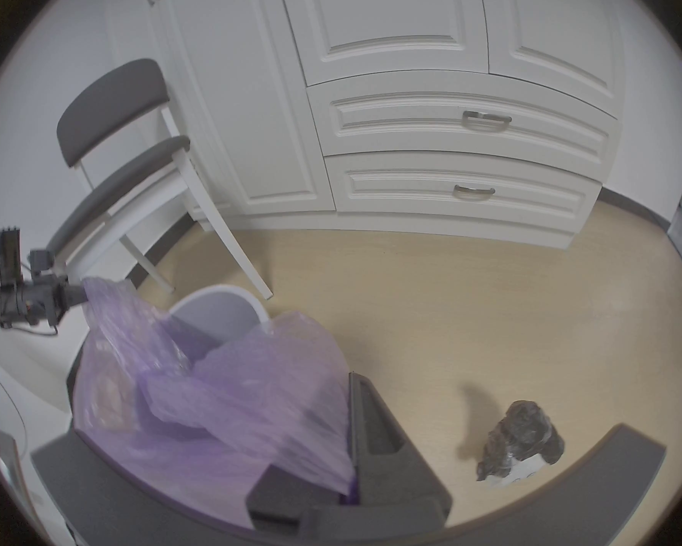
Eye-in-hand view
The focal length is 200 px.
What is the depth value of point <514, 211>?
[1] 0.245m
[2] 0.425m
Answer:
[2]
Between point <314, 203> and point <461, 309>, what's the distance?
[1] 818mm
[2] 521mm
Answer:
[2]
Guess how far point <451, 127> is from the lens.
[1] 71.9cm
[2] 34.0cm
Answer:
[2]
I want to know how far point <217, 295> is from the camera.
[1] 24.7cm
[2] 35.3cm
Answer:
[1]
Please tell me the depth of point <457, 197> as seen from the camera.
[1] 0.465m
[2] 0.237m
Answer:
[1]
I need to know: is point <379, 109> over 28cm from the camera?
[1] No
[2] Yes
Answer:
[2]
